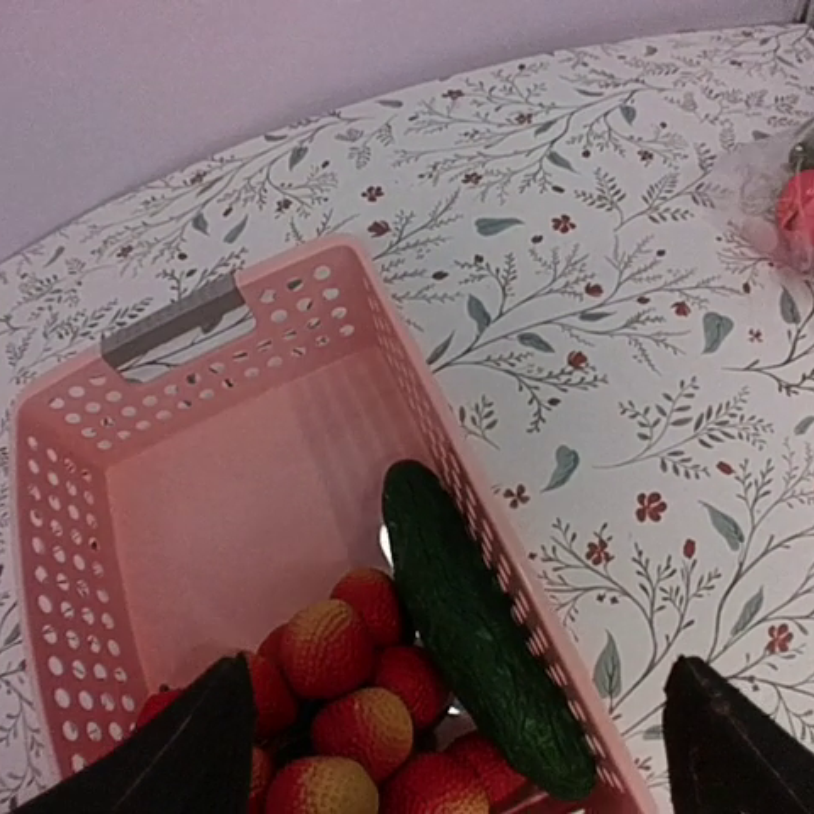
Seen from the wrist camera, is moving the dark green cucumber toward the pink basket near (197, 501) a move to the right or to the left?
Left.
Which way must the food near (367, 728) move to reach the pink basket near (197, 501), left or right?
Left.
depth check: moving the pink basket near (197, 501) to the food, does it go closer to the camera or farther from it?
Closer.
